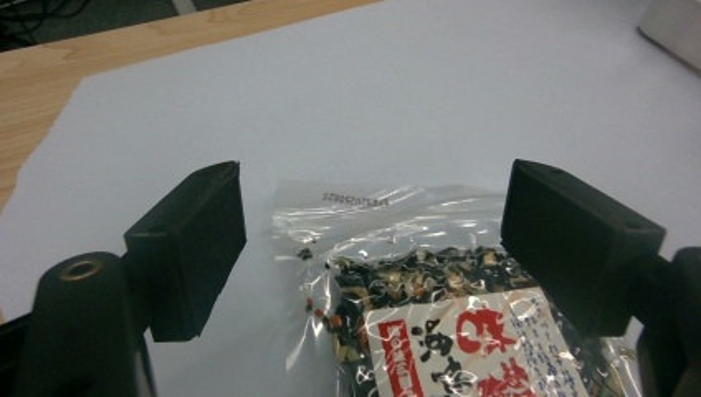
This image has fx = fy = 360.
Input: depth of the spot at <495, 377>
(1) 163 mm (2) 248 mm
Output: (1)
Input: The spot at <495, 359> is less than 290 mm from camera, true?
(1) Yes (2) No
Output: (1)
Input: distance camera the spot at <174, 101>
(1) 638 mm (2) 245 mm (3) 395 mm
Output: (2)
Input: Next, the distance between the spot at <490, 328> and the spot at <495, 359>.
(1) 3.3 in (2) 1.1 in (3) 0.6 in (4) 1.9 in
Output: (3)
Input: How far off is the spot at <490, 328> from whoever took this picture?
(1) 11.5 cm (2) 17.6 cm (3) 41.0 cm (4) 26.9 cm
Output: (2)
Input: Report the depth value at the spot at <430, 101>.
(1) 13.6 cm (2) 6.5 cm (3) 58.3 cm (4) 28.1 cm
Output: (4)
